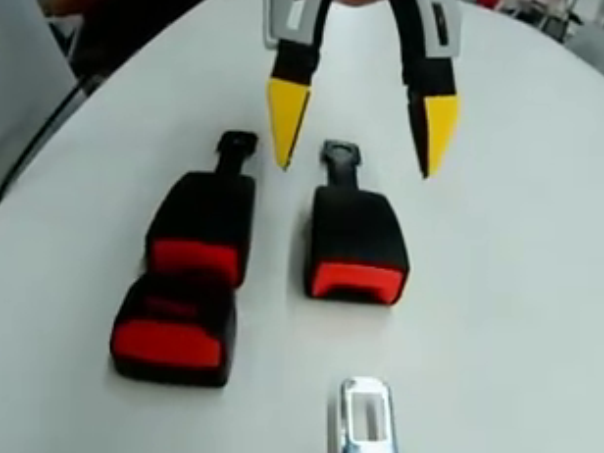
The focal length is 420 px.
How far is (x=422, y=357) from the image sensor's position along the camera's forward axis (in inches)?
7.75

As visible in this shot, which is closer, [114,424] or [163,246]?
[114,424]

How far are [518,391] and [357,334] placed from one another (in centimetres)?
9.4

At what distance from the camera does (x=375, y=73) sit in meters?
0.493

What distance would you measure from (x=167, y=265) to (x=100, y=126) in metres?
0.203

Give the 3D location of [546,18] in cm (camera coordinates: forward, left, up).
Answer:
(348.4, -252.1, 233.2)

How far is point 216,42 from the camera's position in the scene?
20.30 inches

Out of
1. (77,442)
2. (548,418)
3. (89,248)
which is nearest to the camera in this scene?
(77,442)

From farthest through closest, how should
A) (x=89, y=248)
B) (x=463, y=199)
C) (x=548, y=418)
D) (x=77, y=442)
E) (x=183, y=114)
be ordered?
(x=183, y=114)
(x=463, y=199)
(x=89, y=248)
(x=548, y=418)
(x=77, y=442)

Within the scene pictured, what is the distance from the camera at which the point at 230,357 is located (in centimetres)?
17.0

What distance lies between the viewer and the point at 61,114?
13.37 inches

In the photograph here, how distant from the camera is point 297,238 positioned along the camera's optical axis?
0.249 metres

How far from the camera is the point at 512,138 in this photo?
0.427m

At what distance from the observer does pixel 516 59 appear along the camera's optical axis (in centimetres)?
77.0

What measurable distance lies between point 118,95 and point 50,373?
30.0 cm

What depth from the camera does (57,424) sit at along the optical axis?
0.145 metres

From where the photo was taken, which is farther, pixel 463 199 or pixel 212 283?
pixel 463 199

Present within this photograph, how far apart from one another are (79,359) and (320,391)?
116 millimetres

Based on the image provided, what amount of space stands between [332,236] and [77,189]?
0.602ft

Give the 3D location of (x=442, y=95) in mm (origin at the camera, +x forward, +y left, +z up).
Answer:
(214, -76, 75)

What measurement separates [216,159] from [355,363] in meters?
0.184

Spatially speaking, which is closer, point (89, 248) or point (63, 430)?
point (63, 430)

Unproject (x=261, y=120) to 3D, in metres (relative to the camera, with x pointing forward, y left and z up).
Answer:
(0.355, 0.035, 0.093)
